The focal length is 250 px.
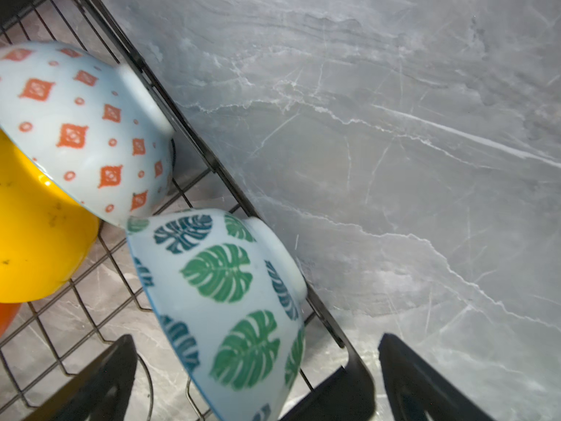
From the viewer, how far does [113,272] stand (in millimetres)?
199

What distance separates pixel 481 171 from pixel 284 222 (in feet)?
0.53

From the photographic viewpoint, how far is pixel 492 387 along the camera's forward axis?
18.7 cm

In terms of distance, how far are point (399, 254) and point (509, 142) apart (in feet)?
0.41

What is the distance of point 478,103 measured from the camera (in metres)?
0.22

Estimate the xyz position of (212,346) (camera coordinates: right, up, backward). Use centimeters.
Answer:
(-2.3, -4.2, -7.9)

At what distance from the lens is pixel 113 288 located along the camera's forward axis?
0.20m

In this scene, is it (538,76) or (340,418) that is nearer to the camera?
(340,418)

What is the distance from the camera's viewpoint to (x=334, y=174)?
8.32 inches

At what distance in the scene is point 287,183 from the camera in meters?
0.21

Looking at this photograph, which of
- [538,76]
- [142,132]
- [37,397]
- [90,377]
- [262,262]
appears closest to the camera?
[90,377]

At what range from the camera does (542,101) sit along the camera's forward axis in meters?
0.22

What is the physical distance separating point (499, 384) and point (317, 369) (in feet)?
0.41

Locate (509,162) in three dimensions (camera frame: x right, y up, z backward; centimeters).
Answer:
(18.0, 3.5, -21.2)

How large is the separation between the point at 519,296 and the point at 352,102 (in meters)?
0.19

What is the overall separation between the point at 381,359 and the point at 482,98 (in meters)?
0.23

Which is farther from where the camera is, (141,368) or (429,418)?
(141,368)

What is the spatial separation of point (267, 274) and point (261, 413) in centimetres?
4.6

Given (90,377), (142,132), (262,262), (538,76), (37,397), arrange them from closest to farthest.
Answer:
(90,377)
(262,262)
(142,132)
(37,397)
(538,76)

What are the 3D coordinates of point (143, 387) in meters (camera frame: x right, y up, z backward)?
(-0.109, -0.131, -0.186)

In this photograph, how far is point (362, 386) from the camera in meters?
0.13

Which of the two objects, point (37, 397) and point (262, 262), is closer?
point (262, 262)

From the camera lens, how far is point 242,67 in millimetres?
228
